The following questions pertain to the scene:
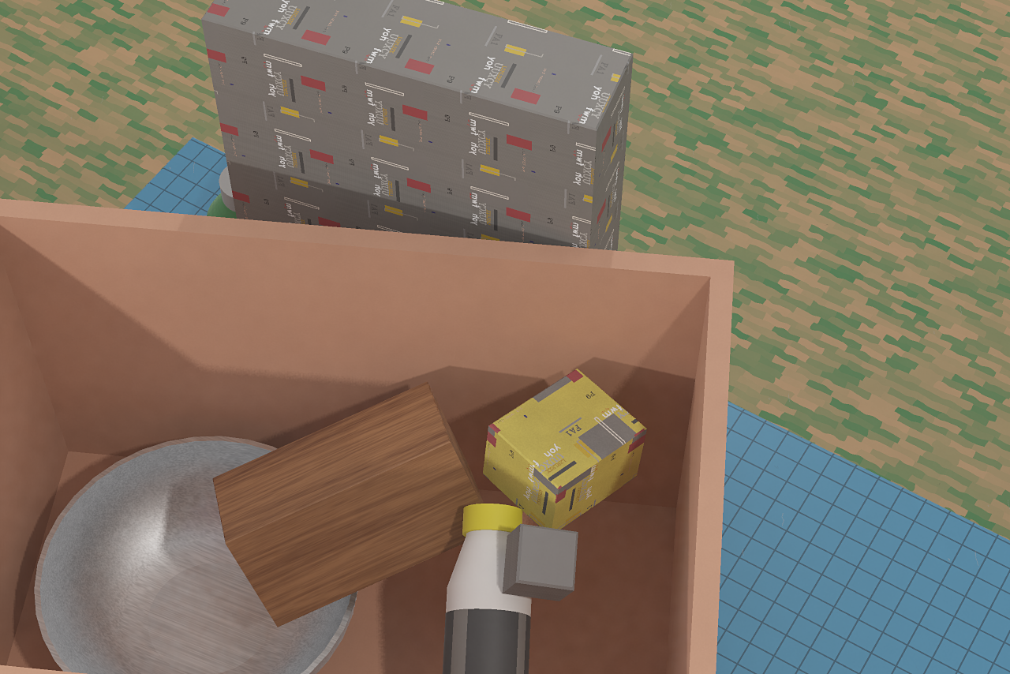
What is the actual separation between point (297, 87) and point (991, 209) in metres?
1.27

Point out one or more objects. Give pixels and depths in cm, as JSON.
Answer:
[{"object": "bottle", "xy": [481, 602], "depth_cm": 91.2}, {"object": "bowl", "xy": [166, 576], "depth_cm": 104.7}]

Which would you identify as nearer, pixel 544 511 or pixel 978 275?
pixel 544 511

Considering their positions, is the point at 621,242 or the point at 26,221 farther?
the point at 621,242

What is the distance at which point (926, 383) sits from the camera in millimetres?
1876

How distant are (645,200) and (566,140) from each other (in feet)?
3.82

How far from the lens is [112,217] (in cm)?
92.4

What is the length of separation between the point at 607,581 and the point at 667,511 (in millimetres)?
59

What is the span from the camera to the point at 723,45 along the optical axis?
7.067 ft

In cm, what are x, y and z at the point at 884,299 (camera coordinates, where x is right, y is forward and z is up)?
(39.4, 193.8, 3.9)

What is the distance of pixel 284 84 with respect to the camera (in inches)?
35.53

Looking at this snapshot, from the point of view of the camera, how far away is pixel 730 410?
112.2 cm

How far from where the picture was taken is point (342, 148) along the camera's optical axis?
92.5 centimetres

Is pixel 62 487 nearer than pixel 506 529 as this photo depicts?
No

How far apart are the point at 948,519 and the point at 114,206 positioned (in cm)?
117.7

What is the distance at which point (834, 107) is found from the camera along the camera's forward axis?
209.7 centimetres

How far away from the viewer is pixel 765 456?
3.618ft

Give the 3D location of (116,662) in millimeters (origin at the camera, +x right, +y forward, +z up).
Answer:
(-209, 1008, -175)
